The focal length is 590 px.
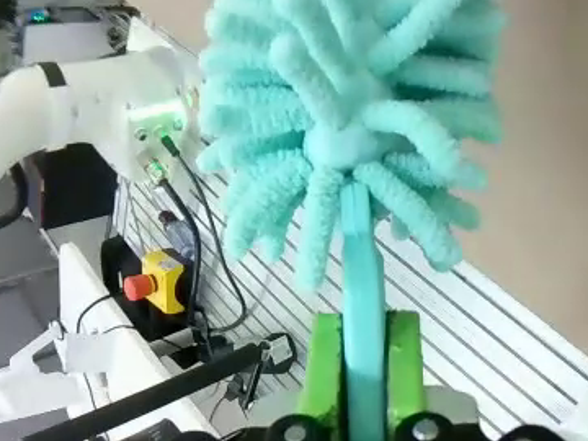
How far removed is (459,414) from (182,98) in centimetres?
75.2

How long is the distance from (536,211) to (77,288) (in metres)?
0.916

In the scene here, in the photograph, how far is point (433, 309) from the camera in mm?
590

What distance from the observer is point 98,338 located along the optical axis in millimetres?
995

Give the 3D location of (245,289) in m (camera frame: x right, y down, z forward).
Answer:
(-0.069, 0.098, 0.831)

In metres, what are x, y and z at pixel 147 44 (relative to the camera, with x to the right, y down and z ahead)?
(-0.227, -0.264, 0.862)

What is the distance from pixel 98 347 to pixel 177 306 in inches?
8.55

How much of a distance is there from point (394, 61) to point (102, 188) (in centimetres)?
230.1

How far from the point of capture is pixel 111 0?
7.487 feet

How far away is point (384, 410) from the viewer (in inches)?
4.93

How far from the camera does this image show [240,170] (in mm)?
136

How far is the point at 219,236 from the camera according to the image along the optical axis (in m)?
0.848

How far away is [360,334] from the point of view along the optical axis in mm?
129

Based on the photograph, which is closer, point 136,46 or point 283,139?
point 283,139

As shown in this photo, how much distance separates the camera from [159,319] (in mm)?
944

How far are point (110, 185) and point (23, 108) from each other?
1675 millimetres

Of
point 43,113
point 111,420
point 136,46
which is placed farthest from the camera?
point 136,46

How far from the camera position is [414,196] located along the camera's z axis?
0.402ft

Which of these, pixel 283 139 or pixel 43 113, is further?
pixel 43 113

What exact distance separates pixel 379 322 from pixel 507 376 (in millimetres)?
470

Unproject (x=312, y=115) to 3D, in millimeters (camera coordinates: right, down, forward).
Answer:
(4, -21, 119)

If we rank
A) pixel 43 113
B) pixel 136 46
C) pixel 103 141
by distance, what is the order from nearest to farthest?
pixel 43 113 < pixel 103 141 < pixel 136 46

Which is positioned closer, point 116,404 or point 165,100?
point 116,404
